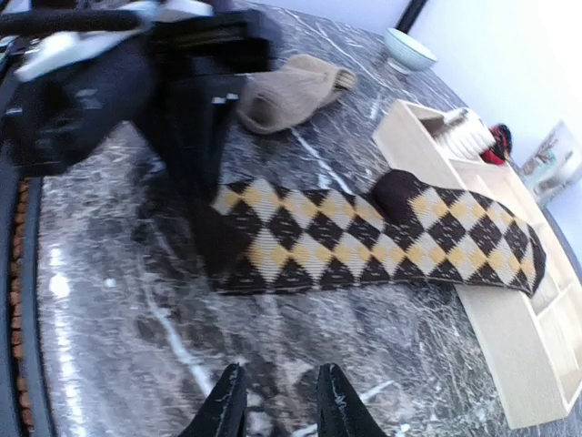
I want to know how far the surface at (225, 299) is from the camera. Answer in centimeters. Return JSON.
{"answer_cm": 16.2}
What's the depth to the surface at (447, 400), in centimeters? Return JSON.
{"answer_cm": 16.4}
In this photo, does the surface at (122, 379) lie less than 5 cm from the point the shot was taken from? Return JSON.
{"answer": false}
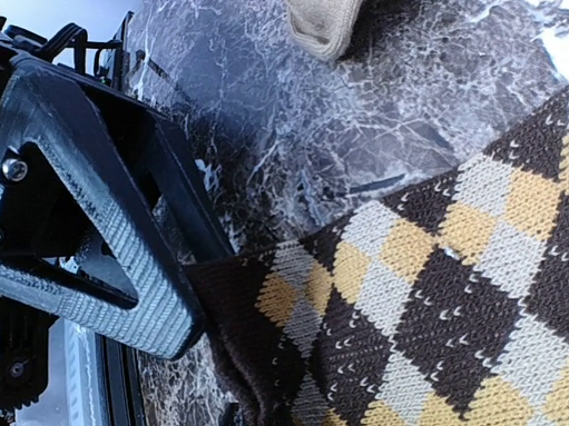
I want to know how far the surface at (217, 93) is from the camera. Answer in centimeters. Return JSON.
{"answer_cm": 17.7}
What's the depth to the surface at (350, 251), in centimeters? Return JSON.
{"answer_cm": 9.0}
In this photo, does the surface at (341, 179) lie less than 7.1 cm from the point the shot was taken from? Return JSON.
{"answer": false}
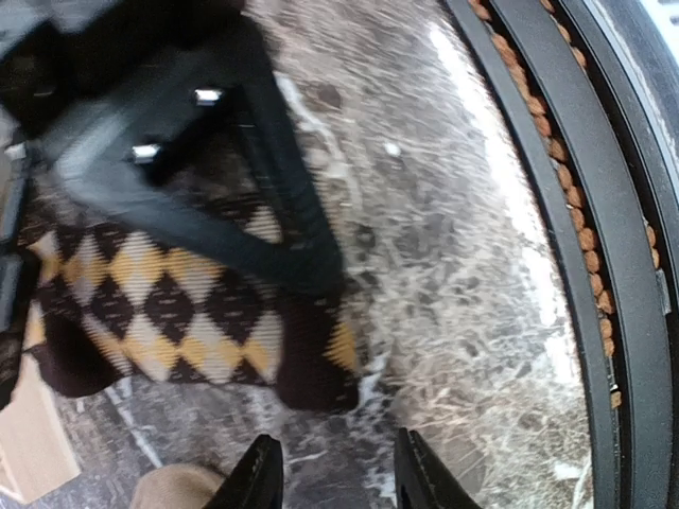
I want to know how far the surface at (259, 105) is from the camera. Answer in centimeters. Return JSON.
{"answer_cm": 8.9}
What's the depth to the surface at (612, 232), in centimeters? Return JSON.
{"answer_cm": 10.2}
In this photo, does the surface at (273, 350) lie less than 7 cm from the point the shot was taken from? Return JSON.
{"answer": false}
